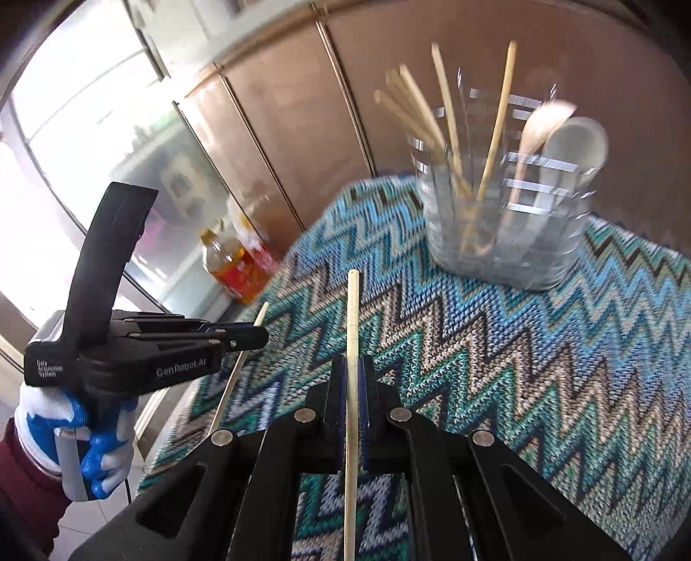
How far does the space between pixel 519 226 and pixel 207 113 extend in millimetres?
663

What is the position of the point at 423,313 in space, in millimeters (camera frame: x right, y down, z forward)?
(63, 17, 229)

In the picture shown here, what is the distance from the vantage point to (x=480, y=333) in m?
0.200

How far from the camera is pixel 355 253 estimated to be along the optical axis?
295 millimetres

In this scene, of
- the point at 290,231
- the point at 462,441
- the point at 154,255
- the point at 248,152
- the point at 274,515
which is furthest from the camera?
the point at 154,255

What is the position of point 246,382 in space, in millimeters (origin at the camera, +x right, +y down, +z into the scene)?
(-105, 88, 241)

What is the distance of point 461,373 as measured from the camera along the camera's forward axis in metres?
0.187

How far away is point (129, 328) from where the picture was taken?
0.437 ft

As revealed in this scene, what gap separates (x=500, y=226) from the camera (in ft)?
0.552

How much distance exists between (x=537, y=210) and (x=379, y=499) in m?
0.229

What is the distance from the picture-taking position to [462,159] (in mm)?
150

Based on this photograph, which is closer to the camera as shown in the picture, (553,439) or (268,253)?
(553,439)

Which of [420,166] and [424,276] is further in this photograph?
[424,276]

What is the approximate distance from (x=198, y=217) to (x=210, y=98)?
0.589m

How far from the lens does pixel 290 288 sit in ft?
0.929

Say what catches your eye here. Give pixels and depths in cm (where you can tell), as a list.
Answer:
- clear wire-framed utensil holder [501,225]
- blue-green zigzag knit cloth [497,345]: 18.9 cm

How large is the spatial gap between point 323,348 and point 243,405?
0.324 ft

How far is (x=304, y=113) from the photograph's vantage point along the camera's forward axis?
0.356 meters
